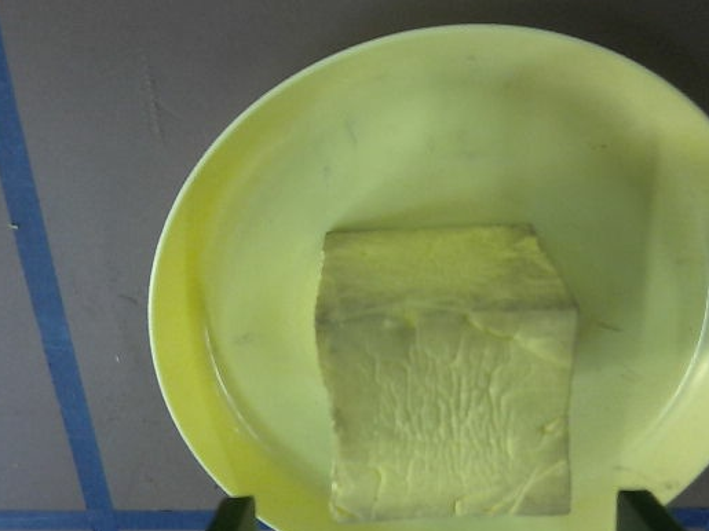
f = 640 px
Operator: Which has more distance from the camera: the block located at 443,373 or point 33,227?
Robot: It's point 33,227.
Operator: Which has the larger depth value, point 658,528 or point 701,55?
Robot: Point 701,55 is the farther one.
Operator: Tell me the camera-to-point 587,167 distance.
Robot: Maybe 182 millimeters.
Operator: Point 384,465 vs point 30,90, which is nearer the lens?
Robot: Point 384,465, it seems.
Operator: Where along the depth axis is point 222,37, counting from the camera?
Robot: Depth: 178 millimeters.
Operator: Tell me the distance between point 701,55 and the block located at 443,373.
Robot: I get 115 millimeters.
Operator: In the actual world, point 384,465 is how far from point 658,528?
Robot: Estimated: 62 millimeters.
